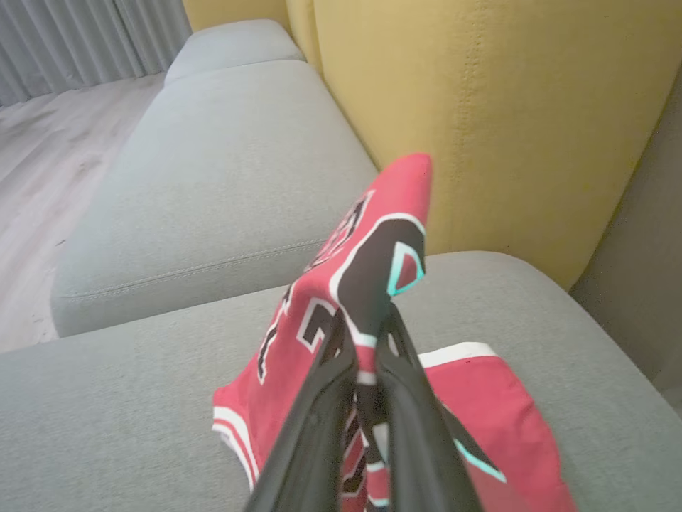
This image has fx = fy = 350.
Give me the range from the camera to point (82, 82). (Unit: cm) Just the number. 308.4
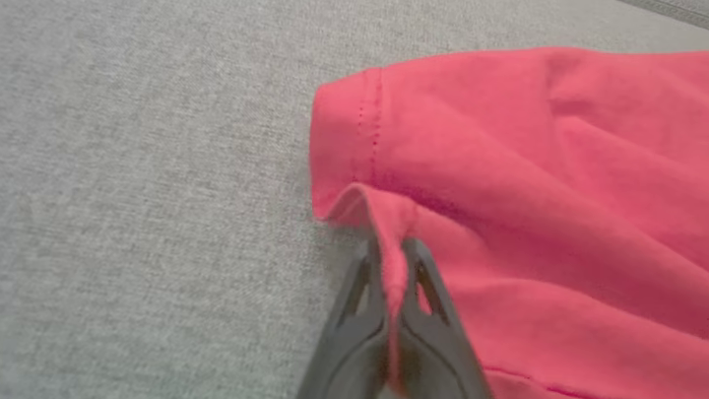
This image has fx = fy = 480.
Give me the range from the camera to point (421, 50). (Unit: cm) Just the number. 20.4
